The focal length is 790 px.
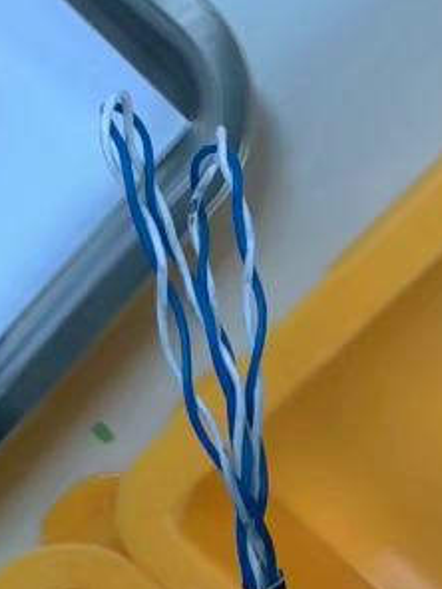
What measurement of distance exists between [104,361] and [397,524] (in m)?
0.119

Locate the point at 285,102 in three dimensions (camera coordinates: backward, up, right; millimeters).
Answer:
(-254, 61, 21)

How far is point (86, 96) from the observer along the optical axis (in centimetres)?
25.4

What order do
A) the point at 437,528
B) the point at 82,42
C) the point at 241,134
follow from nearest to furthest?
the point at 241,134, the point at 82,42, the point at 437,528

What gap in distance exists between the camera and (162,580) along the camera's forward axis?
0.698 ft

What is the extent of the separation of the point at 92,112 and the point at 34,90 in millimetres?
19

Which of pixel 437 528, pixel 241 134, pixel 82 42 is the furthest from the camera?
pixel 437 528

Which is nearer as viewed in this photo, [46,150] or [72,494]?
[46,150]

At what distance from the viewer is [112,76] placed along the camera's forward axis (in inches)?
9.93

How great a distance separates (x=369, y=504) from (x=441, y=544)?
0.031 metres

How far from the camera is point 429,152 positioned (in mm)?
253

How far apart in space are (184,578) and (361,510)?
8.6cm

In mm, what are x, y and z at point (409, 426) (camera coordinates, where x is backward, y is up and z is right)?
(-268, -46, 66)

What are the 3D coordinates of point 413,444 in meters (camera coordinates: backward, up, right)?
(-0.269, -0.053, 0.067)

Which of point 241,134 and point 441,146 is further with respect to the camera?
point 441,146

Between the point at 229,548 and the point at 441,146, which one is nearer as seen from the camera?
the point at 229,548

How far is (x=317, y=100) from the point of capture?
253 millimetres

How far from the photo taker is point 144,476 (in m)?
0.207

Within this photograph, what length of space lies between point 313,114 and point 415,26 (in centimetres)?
4.2

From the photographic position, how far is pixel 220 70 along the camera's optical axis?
222 mm

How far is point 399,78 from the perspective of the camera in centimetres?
25.0

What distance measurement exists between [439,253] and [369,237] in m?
0.018

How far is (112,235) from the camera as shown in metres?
0.253
